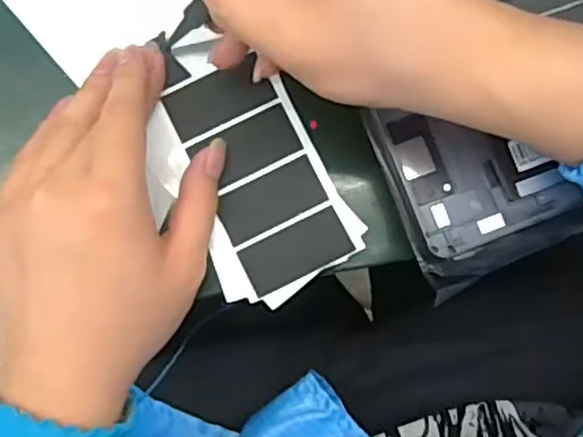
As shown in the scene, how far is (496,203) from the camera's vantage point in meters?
0.30

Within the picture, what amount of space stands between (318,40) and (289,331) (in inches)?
10.82

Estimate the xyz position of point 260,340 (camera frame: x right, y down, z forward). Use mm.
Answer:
(-21, 83, 460)

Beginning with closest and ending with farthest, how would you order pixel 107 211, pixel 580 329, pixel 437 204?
1. pixel 107 211
2. pixel 437 204
3. pixel 580 329

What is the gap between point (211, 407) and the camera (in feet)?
1.46

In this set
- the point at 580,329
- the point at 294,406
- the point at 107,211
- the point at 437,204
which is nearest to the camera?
the point at 107,211

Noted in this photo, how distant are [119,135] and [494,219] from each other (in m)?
0.16

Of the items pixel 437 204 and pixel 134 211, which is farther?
pixel 437 204

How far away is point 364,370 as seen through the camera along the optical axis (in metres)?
0.45

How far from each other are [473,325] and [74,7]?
336 millimetres

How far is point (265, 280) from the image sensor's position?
30.6cm

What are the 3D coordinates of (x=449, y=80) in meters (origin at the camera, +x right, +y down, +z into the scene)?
(0.054, -0.047, 0.230)

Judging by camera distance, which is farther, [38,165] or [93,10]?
[93,10]

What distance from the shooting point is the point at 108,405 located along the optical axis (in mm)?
270

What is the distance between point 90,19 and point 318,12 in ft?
0.46

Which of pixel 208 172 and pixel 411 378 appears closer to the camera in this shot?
pixel 208 172

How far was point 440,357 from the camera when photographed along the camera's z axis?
450 millimetres

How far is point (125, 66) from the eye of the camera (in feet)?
0.96

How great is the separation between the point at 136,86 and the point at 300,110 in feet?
0.25

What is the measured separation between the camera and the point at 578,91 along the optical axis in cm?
22.6

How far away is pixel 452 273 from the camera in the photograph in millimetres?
297

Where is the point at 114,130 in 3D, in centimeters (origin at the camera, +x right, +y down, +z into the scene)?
(-7.0, -3.5, 26.9)

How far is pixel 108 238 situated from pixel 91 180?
0.075 feet
